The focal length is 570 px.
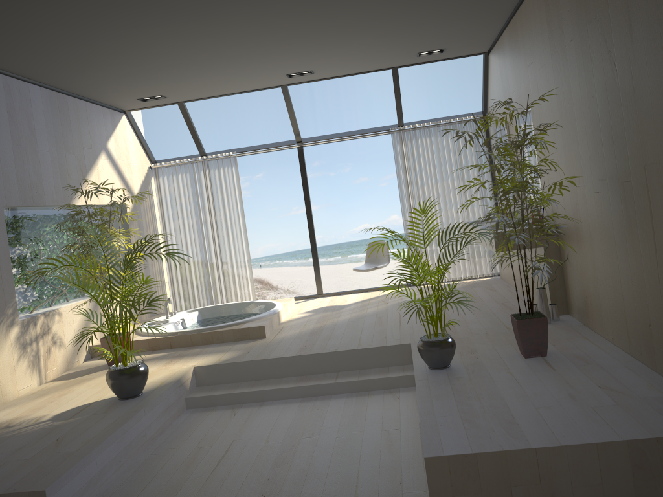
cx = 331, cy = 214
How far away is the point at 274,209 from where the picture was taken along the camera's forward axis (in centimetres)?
1780

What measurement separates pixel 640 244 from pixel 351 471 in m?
2.04

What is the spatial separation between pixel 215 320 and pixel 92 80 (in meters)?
3.04

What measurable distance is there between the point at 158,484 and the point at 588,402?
7.87ft

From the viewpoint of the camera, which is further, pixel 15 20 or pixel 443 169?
pixel 443 169

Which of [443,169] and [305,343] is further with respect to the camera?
[443,169]

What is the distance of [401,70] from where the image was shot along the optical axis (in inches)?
694

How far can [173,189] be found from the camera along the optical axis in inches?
309

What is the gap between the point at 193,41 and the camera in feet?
16.2

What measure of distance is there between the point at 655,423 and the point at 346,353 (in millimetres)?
2493

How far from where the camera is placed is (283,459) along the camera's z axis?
3.39 m

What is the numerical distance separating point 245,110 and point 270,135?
107 centimetres

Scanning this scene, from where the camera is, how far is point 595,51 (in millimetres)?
3504

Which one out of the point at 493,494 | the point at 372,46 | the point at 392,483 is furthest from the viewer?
the point at 372,46

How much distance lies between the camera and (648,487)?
2.47 metres

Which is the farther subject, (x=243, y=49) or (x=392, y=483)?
(x=243, y=49)

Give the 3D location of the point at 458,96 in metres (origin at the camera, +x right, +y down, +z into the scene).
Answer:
(3.80, -3.54, 17.20)

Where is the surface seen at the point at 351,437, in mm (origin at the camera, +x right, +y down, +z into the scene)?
(123, 1393, 3568)

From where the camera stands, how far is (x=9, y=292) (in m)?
4.73

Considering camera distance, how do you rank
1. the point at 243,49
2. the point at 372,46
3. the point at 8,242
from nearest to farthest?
1. the point at 8,242
2. the point at 243,49
3. the point at 372,46

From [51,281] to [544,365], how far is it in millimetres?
4360

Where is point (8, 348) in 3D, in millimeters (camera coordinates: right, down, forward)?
(-2609, 1084, 4623)

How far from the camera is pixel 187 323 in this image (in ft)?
22.2
